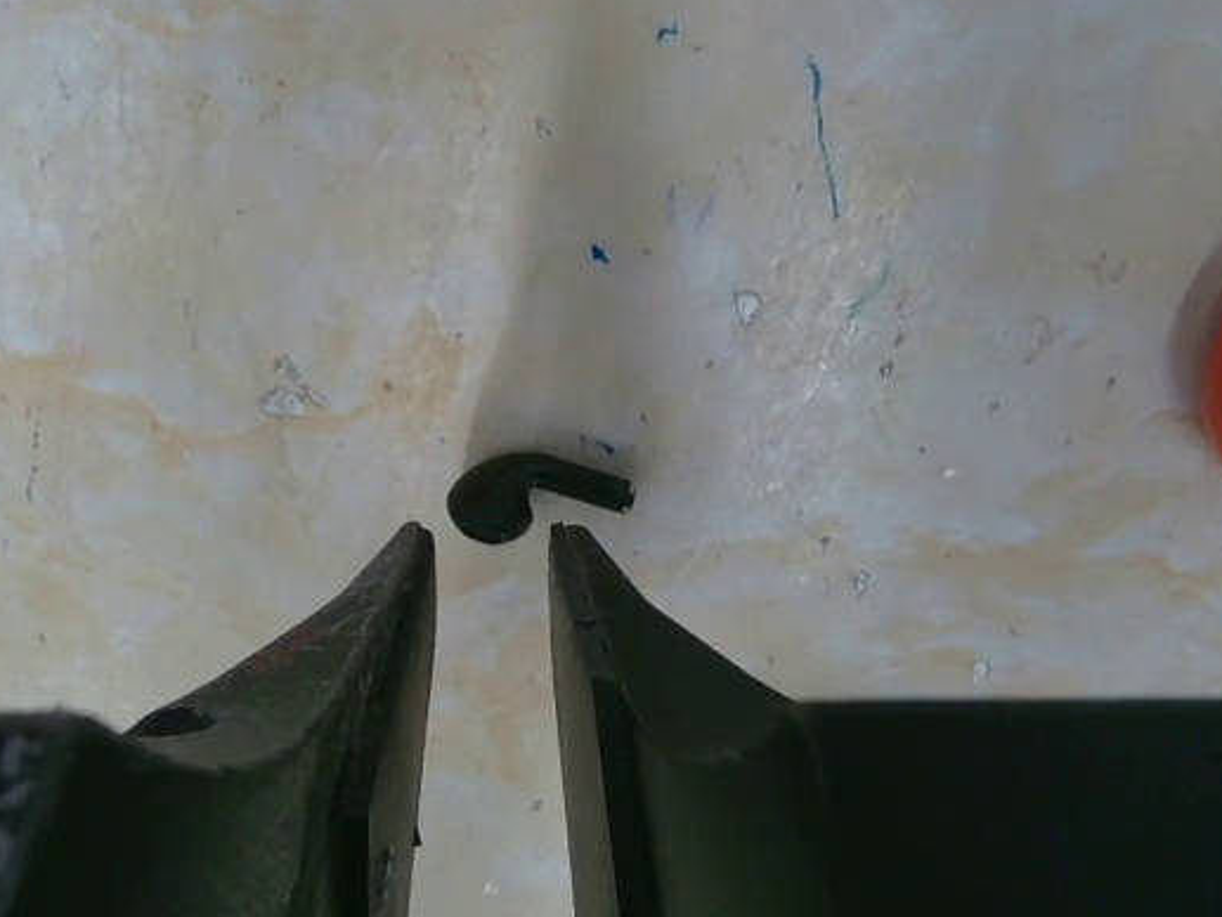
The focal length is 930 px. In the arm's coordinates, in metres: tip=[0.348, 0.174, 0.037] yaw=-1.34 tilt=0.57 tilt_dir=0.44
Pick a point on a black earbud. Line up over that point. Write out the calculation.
Black earbud: pixel (485, 502)
Going straight down, the gripper lands at: (512, 489)
Offset right in the image ~ -0.005 m
Offset up in the image ~ -0.003 m
Image right, in the arm's axes = (cos(yaw), sin(yaw)) = (cos(-1.34), sin(-1.34)) = (0.229, -0.973)
Image up, in the arm's axes = (-sin(yaw), cos(yaw)) = (0.973, 0.229)
Move = offset right * image right + offset up * image up = -0.005 * (0.229, -0.973) + (-0.003) * (0.973, 0.229) = (-0.004, 0.004) m
Goal = tip + move = (0.348, 0.174) + (-0.004, 0.004) = (0.344, 0.178) m
Distance to move = sqrt((-0.004)**2 + 0.004**2) = 0.006 m
Lined up before the move (within 0.02 m)? 0.006 < 0.02, so yes
